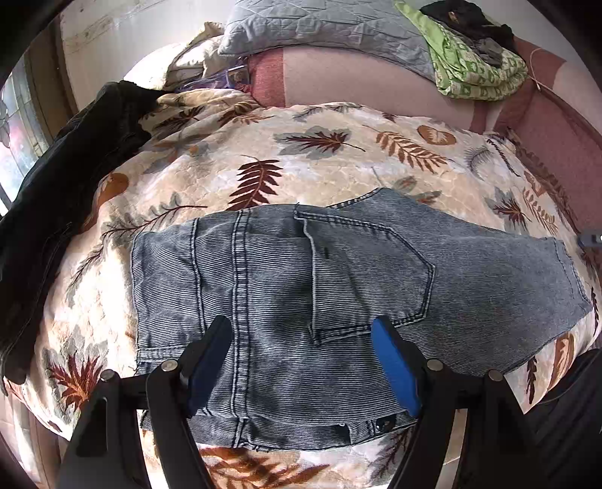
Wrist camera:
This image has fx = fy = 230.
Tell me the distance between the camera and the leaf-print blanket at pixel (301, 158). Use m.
The camera is 0.326 m from the leaf-print blanket at pixel (301, 158).
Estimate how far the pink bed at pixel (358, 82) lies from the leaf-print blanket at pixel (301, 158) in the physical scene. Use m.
About 0.390 m.
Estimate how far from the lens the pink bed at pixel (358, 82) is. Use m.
About 0.478 m from the camera.
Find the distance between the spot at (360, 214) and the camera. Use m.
It's about 0.236 m away.
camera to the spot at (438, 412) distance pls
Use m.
That's 0.047 m.
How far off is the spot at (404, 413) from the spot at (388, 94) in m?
Close to 0.704 m.
